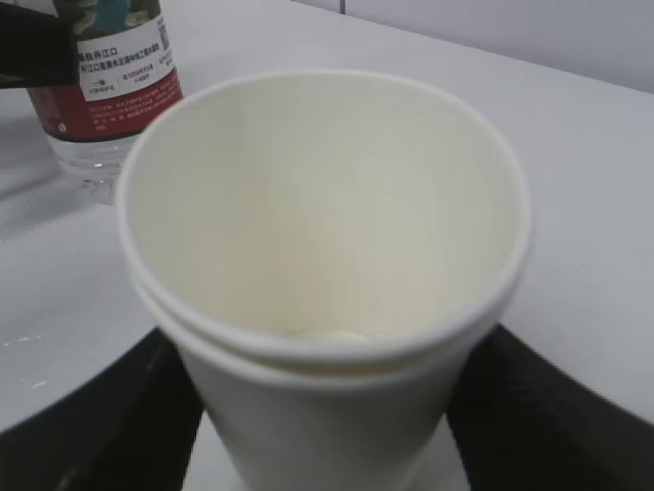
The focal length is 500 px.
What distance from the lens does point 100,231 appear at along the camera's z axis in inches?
9.05

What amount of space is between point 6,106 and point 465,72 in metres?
0.317

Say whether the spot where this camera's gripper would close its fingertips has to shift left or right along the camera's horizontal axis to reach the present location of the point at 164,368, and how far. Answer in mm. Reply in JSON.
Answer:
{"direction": "left", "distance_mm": 28}

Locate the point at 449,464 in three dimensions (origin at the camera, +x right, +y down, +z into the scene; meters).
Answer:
(0.033, 0.065, 0.139)

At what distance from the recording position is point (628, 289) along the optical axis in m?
0.185

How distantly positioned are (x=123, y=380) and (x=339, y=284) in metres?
0.068

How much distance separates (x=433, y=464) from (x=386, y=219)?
72 millimetres

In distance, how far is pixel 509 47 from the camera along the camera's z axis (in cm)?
38.8

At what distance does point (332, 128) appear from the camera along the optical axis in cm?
10.9

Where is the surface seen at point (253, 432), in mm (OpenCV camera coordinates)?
(-12, 34, 84)

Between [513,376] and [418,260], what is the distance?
38mm

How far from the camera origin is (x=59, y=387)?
0.164 meters

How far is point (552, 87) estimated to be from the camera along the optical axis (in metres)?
0.329

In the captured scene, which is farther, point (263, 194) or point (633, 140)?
point (633, 140)

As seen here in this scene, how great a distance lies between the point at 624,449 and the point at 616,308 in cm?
13.2

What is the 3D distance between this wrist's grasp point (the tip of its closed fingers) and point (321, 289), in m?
0.023

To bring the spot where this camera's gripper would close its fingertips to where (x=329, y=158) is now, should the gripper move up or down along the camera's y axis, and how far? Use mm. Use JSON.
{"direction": "up", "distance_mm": 41}

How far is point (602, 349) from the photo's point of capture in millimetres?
165

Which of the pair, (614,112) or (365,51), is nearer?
(614,112)

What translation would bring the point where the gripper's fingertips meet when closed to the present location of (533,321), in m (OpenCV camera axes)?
(0.072, 0.007, 0.054)

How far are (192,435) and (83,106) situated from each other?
0.156 m

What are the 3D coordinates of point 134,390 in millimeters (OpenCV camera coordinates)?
(-31, 26, 80)

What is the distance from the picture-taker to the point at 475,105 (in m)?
0.314

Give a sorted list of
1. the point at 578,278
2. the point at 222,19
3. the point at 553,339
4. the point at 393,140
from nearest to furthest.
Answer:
the point at 393,140
the point at 553,339
the point at 578,278
the point at 222,19

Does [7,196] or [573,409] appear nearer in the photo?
[573,409]

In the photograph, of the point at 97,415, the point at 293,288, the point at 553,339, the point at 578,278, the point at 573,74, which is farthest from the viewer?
the point at 573,74

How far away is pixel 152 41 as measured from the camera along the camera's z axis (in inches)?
8.34
